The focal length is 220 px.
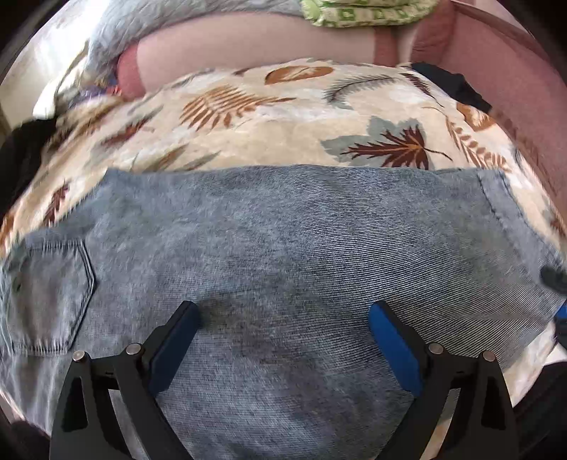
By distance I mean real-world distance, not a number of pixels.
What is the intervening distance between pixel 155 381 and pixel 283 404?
57 millimetres

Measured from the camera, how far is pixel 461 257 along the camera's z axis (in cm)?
11.0

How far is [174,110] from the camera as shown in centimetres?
25.8

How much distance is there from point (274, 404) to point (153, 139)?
29.6cm

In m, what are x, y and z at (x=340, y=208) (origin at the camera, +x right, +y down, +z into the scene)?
(0.037, -0.022, 0.136)

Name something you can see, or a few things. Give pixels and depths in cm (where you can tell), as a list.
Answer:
- grey quilt (170, 17)
- green patterned cloth (365, 13)
- leaf-print blanket (319, 117): 21.7 cm
- leg hem (503, 209)
- back pocket (46, 297)
- dark garment (457, 84)

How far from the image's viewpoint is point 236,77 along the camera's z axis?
12.19 inches

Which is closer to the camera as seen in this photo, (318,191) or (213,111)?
(318,191)

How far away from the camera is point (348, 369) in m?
0.088

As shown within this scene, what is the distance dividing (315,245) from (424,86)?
0.513m

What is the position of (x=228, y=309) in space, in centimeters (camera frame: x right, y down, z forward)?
(-2.9, 3.5, 10.9)

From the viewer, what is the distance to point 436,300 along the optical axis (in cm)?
9.7

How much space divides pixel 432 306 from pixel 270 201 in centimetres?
12.2

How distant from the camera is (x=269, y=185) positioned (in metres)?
0.155

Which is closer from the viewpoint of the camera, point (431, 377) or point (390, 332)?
point (431, 377)

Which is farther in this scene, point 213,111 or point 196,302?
point 213,111

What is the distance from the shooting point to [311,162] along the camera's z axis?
17.8 centimetres

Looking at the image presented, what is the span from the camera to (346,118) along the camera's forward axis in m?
0.217
